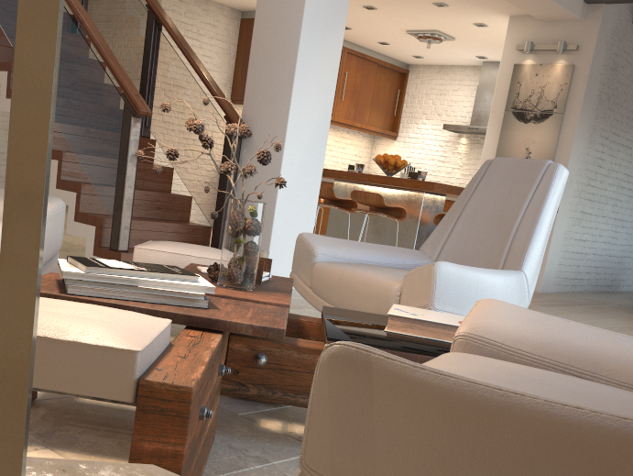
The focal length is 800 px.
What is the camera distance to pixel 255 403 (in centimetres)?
264

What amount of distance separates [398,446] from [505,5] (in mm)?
8455

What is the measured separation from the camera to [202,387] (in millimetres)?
1571

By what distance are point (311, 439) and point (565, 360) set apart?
84 cm

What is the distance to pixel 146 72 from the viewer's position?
20.9 feet

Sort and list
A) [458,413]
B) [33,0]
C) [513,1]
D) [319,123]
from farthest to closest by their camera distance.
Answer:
[513,1]
[319,123]
[458,413]
[33,0]

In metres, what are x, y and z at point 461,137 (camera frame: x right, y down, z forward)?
(2.15, -1.47, 12.59)

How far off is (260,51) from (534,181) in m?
2.64

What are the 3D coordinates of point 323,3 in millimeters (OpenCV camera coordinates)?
(37, -1532, 5640)

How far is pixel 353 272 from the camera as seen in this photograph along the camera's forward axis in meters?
3.41

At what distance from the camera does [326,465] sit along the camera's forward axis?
104 centimetres

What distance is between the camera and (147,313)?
6.38 feet

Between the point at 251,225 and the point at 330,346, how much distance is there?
4.70 ft

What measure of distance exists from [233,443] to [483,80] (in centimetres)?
1060

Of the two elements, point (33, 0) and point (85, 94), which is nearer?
point (33, 0)

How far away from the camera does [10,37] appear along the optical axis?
602 centimetres

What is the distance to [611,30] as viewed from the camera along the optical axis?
8.85 m

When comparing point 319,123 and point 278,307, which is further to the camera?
point 319,123

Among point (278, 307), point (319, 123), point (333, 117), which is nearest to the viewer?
point (278, 307)

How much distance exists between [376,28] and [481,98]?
2112 mm

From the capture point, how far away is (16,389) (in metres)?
0.32

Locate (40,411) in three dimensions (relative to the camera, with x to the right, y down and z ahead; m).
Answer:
(-0.79, 0.49, 2.19)

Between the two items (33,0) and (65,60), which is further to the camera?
(65,60)
